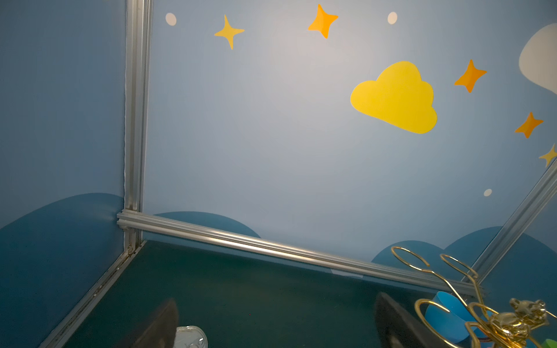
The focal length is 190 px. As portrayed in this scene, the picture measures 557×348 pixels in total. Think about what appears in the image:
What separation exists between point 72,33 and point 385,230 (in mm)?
828

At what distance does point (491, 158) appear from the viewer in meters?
0.573

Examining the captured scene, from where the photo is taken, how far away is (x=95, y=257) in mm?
431

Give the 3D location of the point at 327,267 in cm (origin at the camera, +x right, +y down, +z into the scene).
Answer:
(16.4, 21.1, 59.9)

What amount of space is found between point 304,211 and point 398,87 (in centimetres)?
38.1

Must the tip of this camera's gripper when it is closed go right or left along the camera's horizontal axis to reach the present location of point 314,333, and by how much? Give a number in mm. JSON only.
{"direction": "right", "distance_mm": 98}

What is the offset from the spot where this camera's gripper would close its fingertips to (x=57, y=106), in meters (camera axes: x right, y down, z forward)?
(-0.330, -0.177, 0.205)

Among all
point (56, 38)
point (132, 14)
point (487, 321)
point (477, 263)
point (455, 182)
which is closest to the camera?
point (487, 321)

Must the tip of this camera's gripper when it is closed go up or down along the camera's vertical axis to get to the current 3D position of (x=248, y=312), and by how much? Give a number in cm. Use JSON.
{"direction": "down", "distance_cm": 20.9}

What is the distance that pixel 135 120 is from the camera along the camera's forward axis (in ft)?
1.463

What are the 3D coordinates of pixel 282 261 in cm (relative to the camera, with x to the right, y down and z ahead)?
(2.7, 20.6, 63.0)

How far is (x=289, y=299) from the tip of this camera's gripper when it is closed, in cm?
48.5

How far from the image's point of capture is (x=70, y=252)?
0.369 metres

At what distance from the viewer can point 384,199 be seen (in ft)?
1.962

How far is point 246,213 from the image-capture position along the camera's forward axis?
1.892 feet

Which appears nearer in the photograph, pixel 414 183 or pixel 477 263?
pixel 414 183

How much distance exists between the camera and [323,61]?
17.50 inches

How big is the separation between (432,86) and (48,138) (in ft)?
2.547

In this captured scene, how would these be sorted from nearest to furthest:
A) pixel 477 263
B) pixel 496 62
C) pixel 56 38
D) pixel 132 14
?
pixel 56 38
pixel 132 14
pixel 496 62
pixel 477 263

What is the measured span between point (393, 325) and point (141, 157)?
0.571 metres

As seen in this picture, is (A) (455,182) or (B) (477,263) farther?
(B) (477,263)

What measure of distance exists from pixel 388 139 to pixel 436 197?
260 mm

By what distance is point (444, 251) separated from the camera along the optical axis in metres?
0.701

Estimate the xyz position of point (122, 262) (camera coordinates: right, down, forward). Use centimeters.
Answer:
(-39.0, 16.3, 50.2)

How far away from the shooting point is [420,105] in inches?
19.65

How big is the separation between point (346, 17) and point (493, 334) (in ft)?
1.761

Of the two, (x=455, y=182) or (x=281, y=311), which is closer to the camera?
(x=281, y=311)
